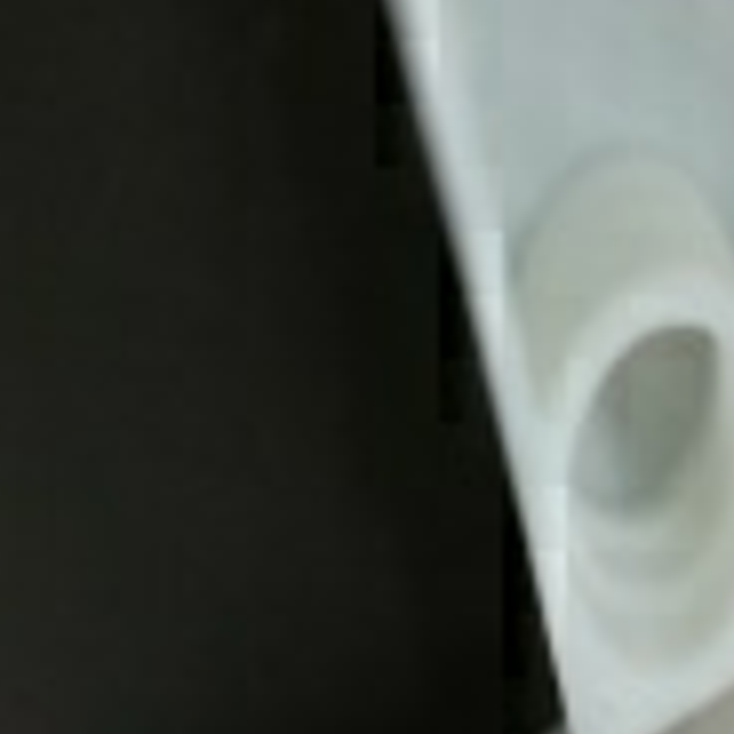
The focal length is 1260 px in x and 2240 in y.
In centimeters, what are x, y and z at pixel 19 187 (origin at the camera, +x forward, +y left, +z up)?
(16.3, 4.3, 1.3)

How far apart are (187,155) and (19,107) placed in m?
0.02

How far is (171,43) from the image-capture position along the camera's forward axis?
0.526 ft

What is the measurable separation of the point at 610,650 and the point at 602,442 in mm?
17

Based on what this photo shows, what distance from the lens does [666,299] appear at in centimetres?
14.8

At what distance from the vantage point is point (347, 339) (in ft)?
0.56

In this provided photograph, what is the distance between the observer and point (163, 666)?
0.18 metres

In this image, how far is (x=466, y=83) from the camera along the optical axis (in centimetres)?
16.2

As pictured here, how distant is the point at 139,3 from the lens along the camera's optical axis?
0.16m

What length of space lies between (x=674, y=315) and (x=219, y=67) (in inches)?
2.33

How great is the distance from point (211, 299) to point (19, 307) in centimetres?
2.4

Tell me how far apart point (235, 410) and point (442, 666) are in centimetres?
3.6

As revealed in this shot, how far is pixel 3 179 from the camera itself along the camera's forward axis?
16.3 centimetres

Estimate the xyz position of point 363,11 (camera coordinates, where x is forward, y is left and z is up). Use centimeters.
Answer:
(16.0, 0.0, 2.5)

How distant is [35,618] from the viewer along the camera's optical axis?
0.18 m

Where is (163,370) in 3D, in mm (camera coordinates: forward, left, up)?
(169, 26, 0)

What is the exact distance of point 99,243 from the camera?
0.17 metres
